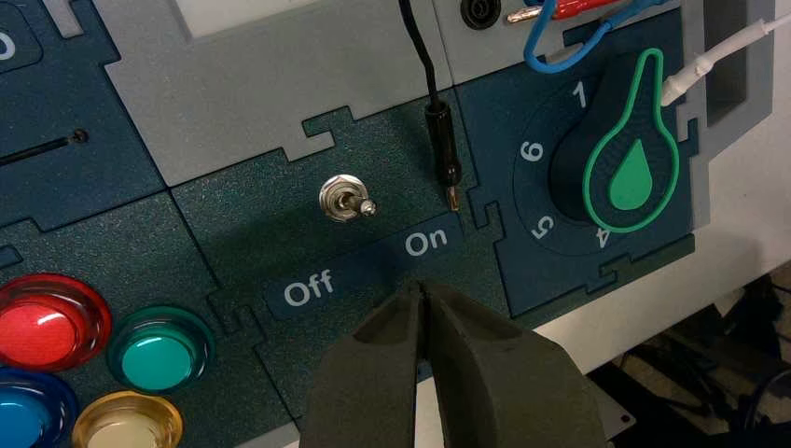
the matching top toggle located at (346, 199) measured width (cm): 1.7
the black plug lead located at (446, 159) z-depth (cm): 13.0
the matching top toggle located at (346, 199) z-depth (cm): 14.0
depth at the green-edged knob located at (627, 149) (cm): 14.4
